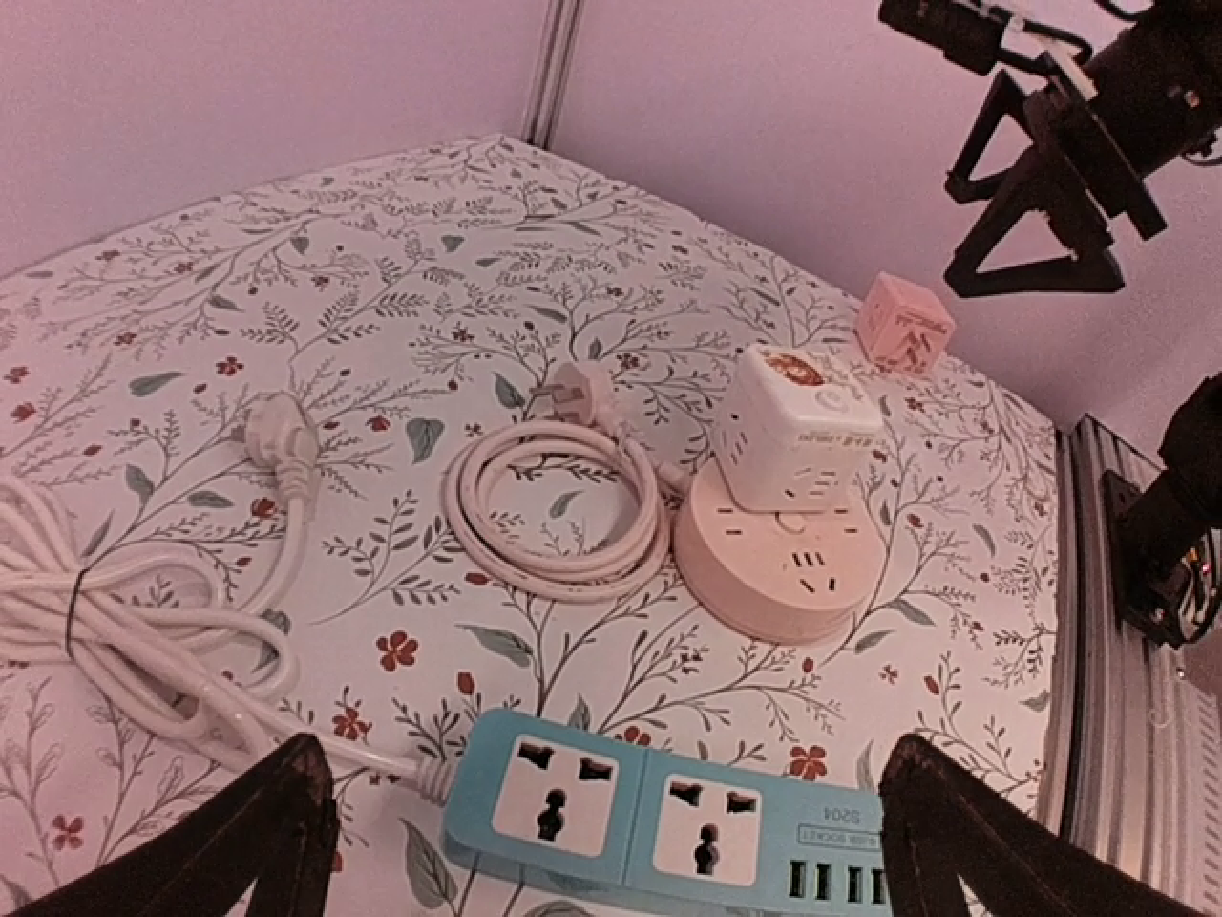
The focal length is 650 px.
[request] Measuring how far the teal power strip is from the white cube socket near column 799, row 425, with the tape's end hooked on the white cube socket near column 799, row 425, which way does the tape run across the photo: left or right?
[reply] left
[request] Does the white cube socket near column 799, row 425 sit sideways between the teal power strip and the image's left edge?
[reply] no
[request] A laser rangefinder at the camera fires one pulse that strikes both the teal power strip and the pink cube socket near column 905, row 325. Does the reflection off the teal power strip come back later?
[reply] no
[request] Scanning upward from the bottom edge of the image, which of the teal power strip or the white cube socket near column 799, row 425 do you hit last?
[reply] the white cube socket
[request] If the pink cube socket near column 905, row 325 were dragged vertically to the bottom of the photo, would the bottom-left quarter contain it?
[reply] no
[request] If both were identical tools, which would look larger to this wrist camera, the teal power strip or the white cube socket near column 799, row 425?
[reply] the teal power strip
